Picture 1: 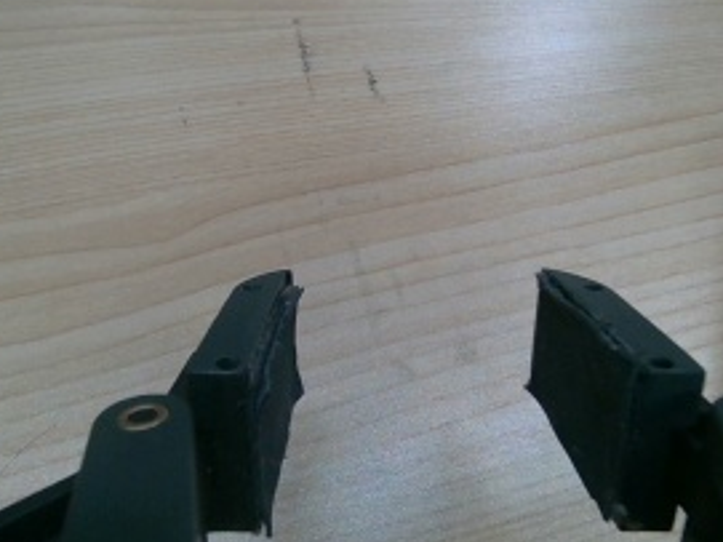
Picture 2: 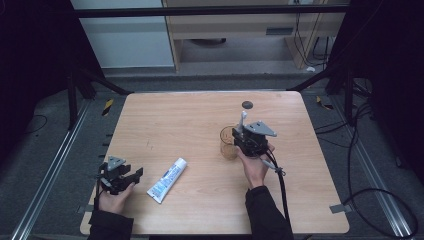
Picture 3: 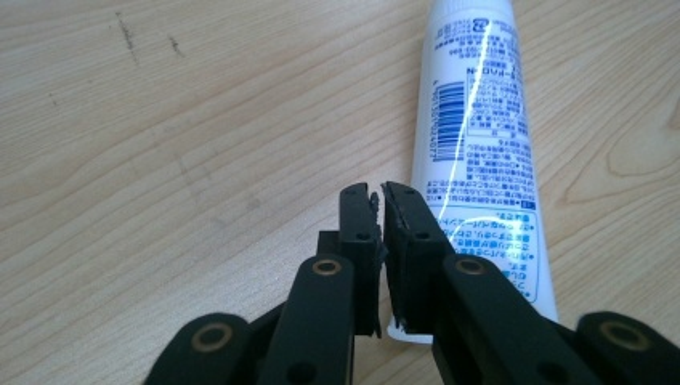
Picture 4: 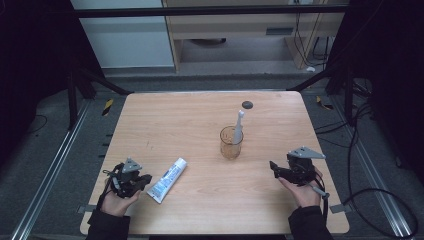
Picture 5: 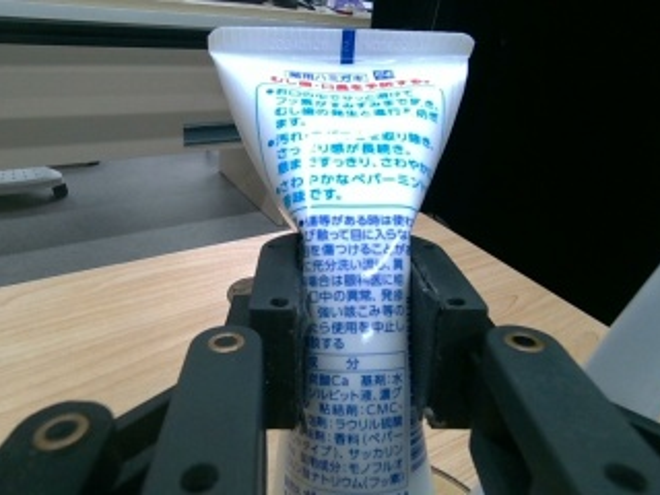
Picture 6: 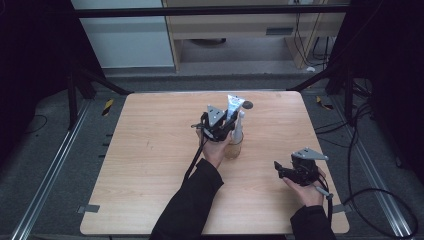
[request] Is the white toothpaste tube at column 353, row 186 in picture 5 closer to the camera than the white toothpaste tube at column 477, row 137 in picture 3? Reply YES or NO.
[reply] YES
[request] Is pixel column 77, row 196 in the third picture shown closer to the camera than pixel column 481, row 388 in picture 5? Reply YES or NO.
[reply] NO
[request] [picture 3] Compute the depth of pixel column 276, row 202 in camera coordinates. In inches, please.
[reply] 5.9
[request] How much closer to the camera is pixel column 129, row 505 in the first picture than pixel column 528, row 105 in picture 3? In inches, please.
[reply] 4.5
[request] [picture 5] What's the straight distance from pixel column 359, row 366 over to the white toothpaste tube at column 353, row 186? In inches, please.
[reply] 1.4
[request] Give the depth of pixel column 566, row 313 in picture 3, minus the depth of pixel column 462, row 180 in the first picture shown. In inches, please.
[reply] -1.7
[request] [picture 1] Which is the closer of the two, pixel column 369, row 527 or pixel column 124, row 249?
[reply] pixel column 369, row 527
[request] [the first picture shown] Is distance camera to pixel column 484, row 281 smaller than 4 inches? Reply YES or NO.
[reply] NO
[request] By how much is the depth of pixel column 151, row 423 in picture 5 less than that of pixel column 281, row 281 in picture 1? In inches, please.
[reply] 1.2
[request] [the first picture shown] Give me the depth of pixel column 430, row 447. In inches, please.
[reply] 5.3
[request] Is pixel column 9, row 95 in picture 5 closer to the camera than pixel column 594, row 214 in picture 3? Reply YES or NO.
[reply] NO
